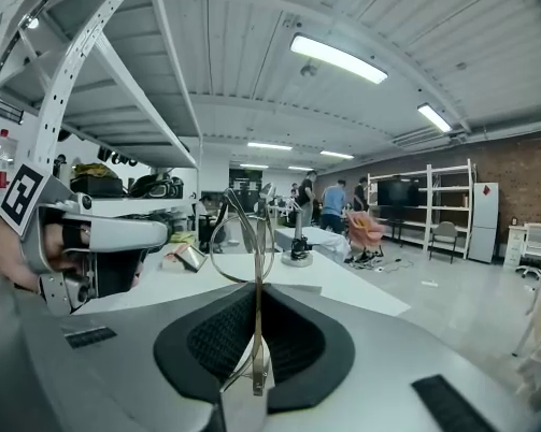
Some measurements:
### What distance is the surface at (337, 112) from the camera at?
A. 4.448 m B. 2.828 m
B. 2.828 m

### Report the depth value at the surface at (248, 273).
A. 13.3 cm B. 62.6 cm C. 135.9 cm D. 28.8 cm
B. 62.6 cm

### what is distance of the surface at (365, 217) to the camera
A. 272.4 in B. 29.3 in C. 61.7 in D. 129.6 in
D. 129.6 in

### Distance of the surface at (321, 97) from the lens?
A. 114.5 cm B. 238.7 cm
B. 238.7 cm

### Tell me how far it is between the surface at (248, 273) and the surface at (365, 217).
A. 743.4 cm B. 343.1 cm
B. 343.1 cm

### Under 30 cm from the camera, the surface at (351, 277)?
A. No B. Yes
A. No

